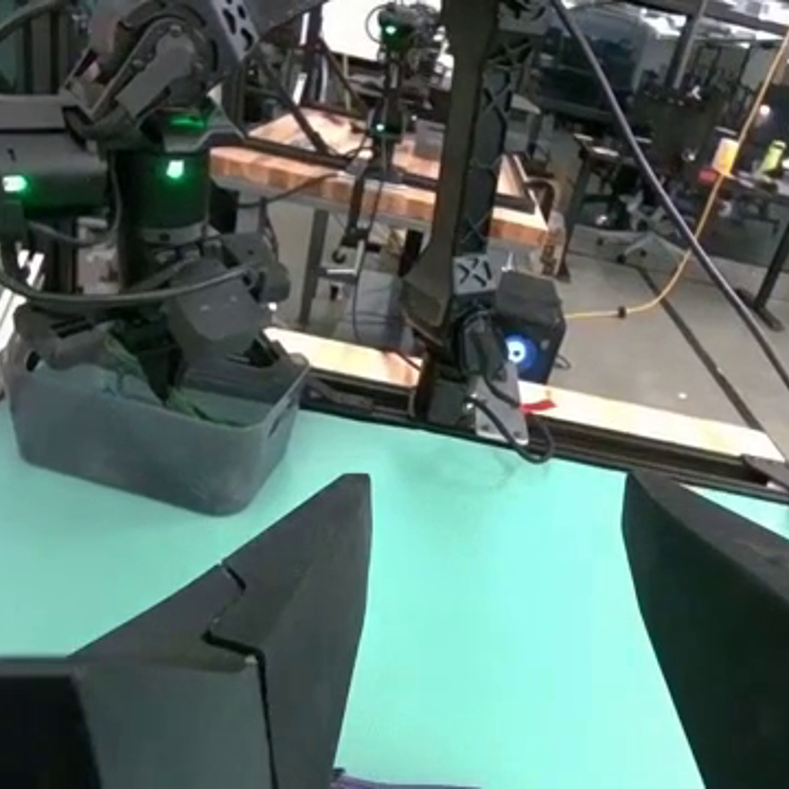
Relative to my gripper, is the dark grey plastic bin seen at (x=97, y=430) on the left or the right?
Left
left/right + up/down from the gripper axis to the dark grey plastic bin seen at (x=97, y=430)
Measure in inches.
Left 9.6 inches, down 5.4 inches
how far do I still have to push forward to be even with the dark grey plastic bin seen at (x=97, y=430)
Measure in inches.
13.1 inches
